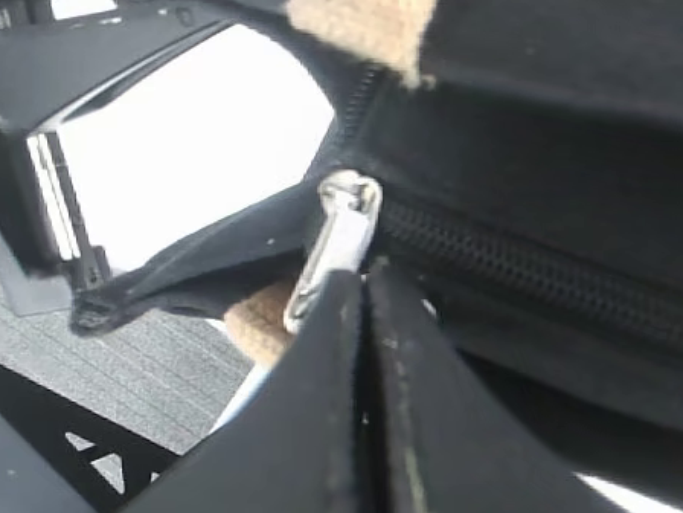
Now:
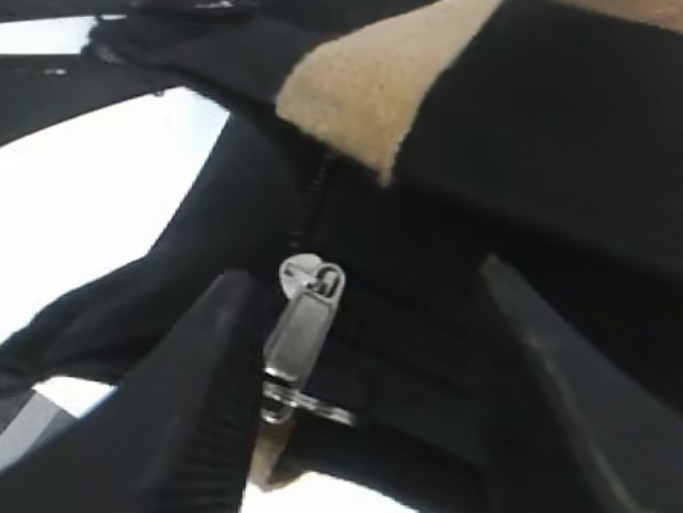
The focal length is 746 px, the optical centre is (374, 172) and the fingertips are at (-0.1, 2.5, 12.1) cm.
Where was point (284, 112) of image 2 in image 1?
[298, 21]
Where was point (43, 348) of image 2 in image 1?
[127, 288]
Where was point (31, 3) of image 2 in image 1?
out of view
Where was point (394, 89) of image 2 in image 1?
out of view
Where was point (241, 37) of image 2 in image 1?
out of view
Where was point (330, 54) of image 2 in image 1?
out of view
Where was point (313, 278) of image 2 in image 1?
[352, 196]
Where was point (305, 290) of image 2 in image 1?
[344, 209]
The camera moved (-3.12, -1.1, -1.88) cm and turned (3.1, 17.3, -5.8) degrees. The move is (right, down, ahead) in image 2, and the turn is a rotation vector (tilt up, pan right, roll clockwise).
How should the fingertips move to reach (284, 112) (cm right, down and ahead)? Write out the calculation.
In image 1: (298, 21)
Lens distortion: small
Corrected for the turn = (298, 21) rotated by (-3.1, -17.3, 5.8) degrees = (73, 33)
Parallax in x = 73 - 284 = -211 px
Pixels from centre = 73 - 374 = -301 px
Depth = (focal length · move right - pixels from centre · move ahead) / parallax = (746 · (-3.12) - (-301) · (-1.88)) / (-211) = (-2327.52 - 565.88) / (-211) = -2893.4 / (-211) = 13.7 cm
Right of the camera = (x - centre x) · depth / focal length = (284 - 374) · 13.7 / 746 = -1.7 cm
Down from the camera = (y - centre y) · depth / focal length = (112 - 172) · 13.7 / 746 = -1.1 cm
From the fingertips = (right, down, depth) - fingertips = (-1.7, -1.1, 13.7) - (-0.1, 2.5, 12.1) = (-1.6, -3.6, 1.6) cm
If I closed now, would that point be between the fingertips? no
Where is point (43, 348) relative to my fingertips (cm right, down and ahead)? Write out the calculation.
In image 1: (127, 288)
Lens distortion: small
Corrected for the turn = (127, 288) rotated by (-3.1, -17.3, 5.8) degrees = (-180, 310)
Parallax in x = -180 - 43 = -223 px
Pixels from centre = -180 - 374 = -554 px
Depth = (focal length · move right - pixels from centre · move ahead) / parallax = (746 · (-3.12) - (-554) · (-1.88)) / (-223) = (-2327.52 - 1041.52) / (-223) = -3369.04 / (-223) = 15.1 cm
Right of the camera = (x - centre x) · depth / focal length = (43 - 374) · 15.1 / 746 = -6.7 cm
Down from the camera = (y - centre y) · depth / focal length = (348 - 172) · 15.1 / 746 = 3.6 cm
From the fingertips = (right, down, depth) - fingertips = (-6.7, 3.6, 15.1) - (-0.1, 2.5, 12.1) = (-6.6, 1.1, 3.0) cm
If I closed now, would that point be between the fingertips? no
